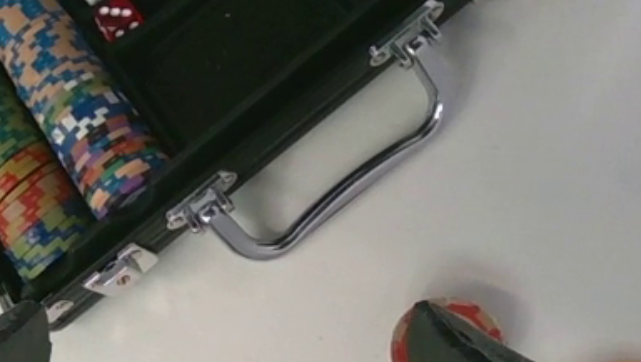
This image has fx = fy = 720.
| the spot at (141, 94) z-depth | 13 inches |
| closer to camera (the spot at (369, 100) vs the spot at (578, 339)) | the spot at (578, 339) |
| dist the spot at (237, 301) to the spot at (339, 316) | 2 inches |
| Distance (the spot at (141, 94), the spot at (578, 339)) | 8 inches |
